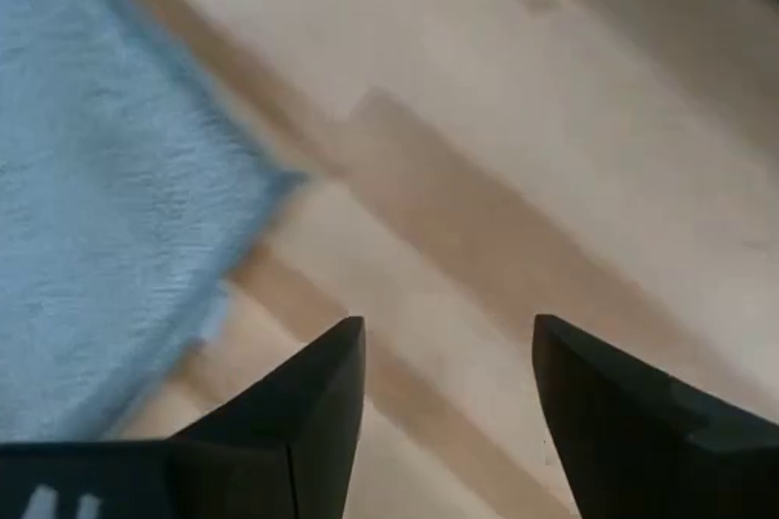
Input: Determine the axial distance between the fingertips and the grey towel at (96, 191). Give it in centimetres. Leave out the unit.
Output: 5.3
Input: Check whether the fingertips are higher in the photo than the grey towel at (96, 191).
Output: no
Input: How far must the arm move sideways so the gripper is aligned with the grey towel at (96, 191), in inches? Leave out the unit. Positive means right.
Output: -4.1
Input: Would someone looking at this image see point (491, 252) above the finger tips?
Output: yes
